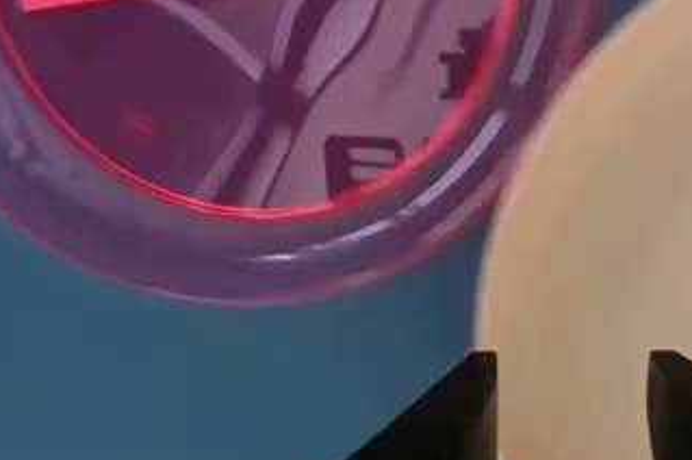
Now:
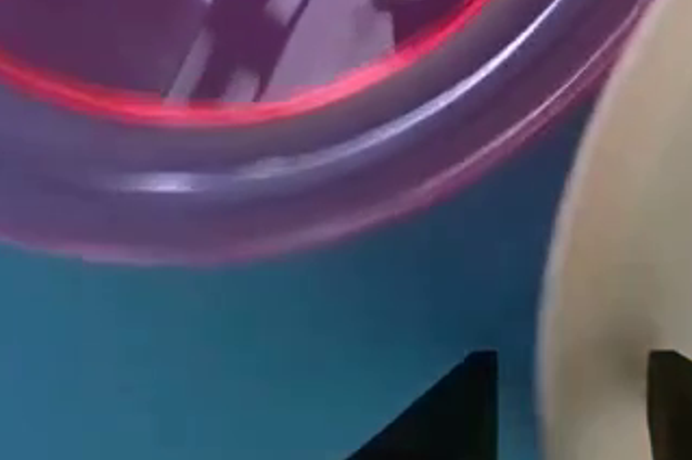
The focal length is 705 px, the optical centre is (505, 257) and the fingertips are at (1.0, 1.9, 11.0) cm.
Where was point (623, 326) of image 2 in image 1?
[531, 337]
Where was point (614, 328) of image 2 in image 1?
[526, 339]
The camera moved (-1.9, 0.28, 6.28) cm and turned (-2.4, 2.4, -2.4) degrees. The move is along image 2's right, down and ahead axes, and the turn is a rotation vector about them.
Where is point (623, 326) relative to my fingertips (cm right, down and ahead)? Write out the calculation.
Match in image 1: (531, 337)
Lens distortion: small
Corrected for the turn = (531, 337) rotated by (2.4, -2.4, 2.4) degrees = (499, 308)
Disparity in x = 499 - 623 = -124 px
Pixels from centre = 499 - 505 = -6 px
Depth = (focal length * move right - pixels from centre * move ahead) / disparity = (705 * (-1.9) - (-6) * 6.28) / (-124) = (-1339.5 - (-37.68)) / (-124) = -1301.82 / (-124) = 10.5 cm
Right of the camera = (x - centre x) * depth / focal length = (623 - 505) * 10.5 / 705 = 1.8 cm
Down from the camera = (y - centre y) * depth / focal length = (326 - 257) * 10.5 / 705 = 1.0 cm
Offset = (right, down, depth) - fingertips = (1.8, 1.0, 10.5) - (1.0, 1.9, 11.0) = (0.8, -0.9, -0.5) cm
Is that point where the fingertips would close? yes
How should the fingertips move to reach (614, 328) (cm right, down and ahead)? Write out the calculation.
Match in image 1: (526, 339)
Lens distortion: small
Corrected for the turn = (526, 339) rotated by (2.4, -2.4, 2.4) degrees = (494, 309)
Disparity in x = 494 - 614 = -120 px
Pixels from centre = 494 - 505 = -11 px
Depth = (focal length * move right - pixels from centre * move ahead) / disparity = (705 * (-1.9) - (-11) * 6.28) / (-120) = (-1339.5 - (-69.08)) / (-120) = -1270.42 / (-120) = 10.6 cm
Right of the camera = (x - centre x) * depth / focal length = (614 - 505) * 10.6 / 705 = 1.6 cm
Down from the camera = (y - centre y) * depth / focal length = (328 - 257) * 10.6 / 705 = 1.1 cm
Offset = (right, down, depth) - fingertips = (1.6, 1.1, 10.6) - (1.0, 1.9, 11.0) = (0.6, -0.8, -0.4) cm
Is that point where the fingertips would close? yes
